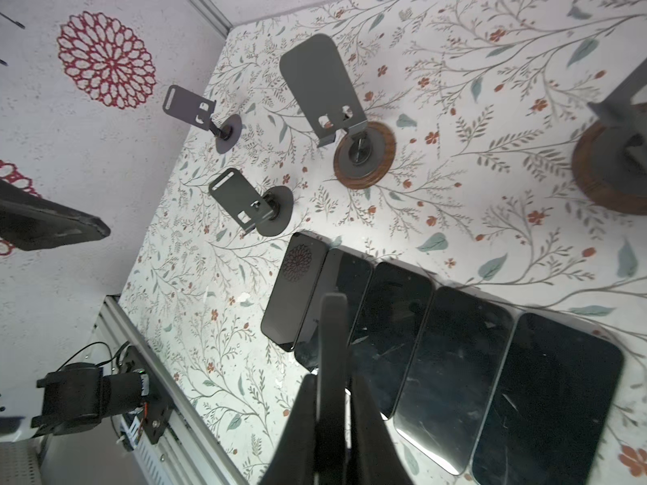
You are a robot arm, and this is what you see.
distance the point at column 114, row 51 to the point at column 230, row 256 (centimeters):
52
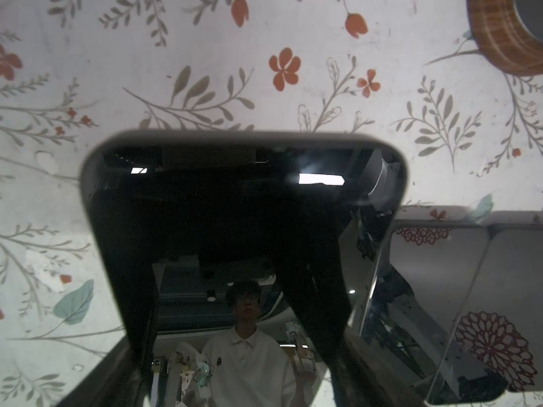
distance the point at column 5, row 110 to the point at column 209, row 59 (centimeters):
10
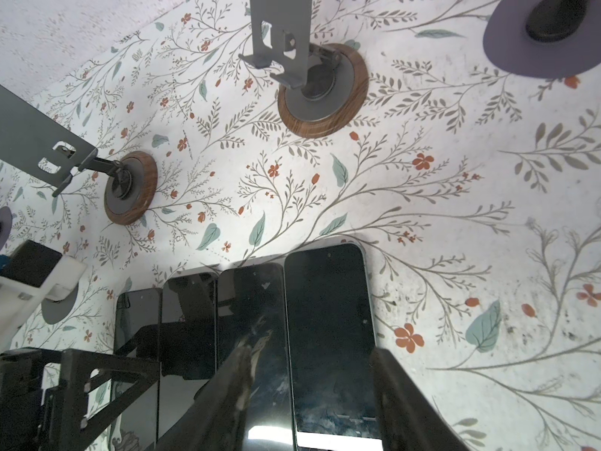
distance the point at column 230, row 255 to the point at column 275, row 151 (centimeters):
11
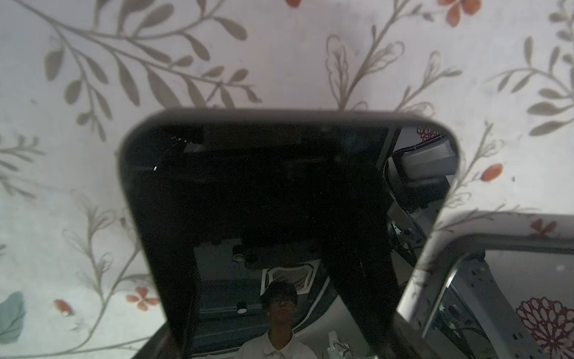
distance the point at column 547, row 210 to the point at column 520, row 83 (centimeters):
5
